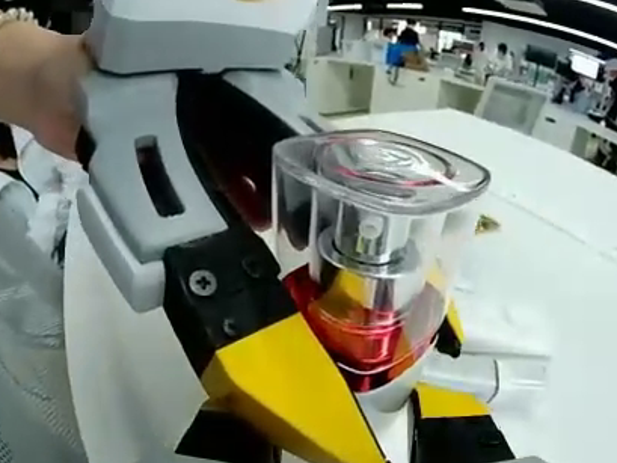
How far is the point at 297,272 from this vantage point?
78mm

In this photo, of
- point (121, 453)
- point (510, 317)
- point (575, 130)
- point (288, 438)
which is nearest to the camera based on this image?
point (288, 438)

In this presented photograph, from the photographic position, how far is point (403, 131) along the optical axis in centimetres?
70.3

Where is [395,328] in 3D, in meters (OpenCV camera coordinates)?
(0.021, 0.023, 0.072)

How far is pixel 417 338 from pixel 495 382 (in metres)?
0.139

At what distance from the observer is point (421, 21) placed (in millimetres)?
4599

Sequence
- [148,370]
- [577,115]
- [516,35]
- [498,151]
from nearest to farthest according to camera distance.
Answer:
[148,370]
[498,151]
[577,115]
[516,35]

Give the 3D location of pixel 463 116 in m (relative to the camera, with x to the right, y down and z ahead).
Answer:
(0.519, -0.398, 0.944)

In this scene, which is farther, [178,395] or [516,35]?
[516,35]

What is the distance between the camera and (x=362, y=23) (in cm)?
481.0

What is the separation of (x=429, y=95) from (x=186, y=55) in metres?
2.647

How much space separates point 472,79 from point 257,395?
2.867m

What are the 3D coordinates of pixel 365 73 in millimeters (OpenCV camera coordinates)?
(616, -1839, 3321)

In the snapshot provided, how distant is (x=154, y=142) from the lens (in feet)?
0.248

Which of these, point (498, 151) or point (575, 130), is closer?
point (498, 151)

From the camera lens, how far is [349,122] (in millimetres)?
753

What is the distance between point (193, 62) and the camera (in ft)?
0.286

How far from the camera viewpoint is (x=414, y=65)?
2.444m

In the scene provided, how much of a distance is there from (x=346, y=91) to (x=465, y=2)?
127.12 inches

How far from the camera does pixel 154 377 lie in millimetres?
197

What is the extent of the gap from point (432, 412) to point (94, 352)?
0.258m

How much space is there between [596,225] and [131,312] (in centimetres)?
65.0

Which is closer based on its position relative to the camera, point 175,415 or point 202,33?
point 202,33
